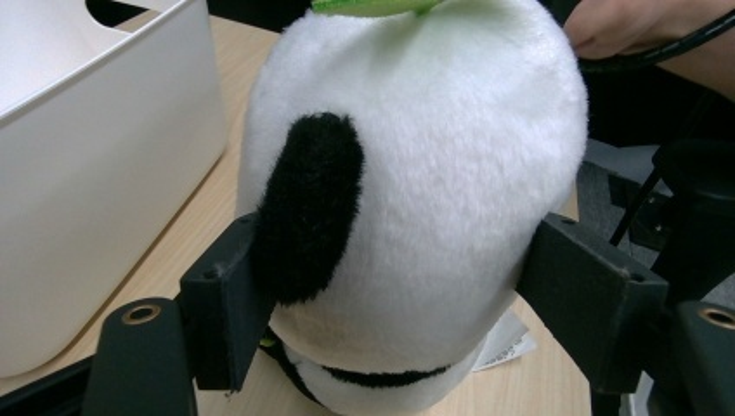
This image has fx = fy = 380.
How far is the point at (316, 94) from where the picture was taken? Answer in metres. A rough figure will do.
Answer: ~0.08 m
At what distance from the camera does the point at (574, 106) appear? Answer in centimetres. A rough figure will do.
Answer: ~8 cm
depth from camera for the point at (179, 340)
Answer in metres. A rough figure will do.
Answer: ~0.06 m
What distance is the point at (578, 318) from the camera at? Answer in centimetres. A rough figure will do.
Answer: ~8 cm
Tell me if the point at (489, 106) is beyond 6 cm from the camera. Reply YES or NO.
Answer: YES
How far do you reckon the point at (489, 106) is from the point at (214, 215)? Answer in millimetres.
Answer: ~278 mm
